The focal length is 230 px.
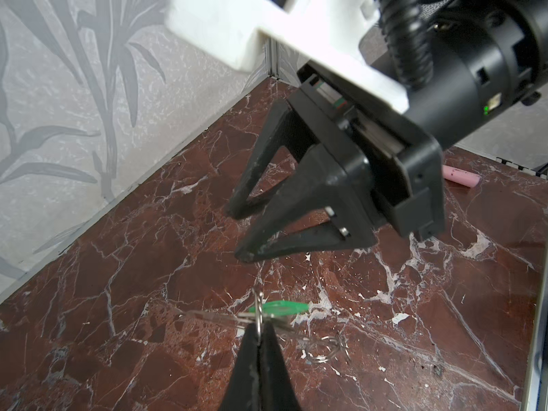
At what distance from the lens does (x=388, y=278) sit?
0.394 meters

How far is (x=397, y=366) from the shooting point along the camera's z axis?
0.331 m

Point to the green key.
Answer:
[280,307]

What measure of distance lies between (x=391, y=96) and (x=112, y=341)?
464 millimetres

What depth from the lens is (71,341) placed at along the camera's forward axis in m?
0.351

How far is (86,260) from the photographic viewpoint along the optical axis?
42.2 centimetres

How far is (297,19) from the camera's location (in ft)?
0.227

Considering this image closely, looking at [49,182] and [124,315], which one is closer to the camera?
[124,315]

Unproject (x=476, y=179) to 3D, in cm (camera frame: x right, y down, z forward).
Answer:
(39.3, -4.7, 47.2)

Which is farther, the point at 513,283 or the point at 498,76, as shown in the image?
the point at 513,283

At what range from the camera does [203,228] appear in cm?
45.1

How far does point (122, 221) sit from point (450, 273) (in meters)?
0.615

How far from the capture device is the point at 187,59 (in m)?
0.526

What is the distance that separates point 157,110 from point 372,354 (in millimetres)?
604

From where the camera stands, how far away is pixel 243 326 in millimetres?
357

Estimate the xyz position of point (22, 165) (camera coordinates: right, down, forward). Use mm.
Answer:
(-423, -63, 363)

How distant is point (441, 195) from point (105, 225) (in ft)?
1.827

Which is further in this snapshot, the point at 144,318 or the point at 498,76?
the point at 144,318

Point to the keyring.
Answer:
(257,301)
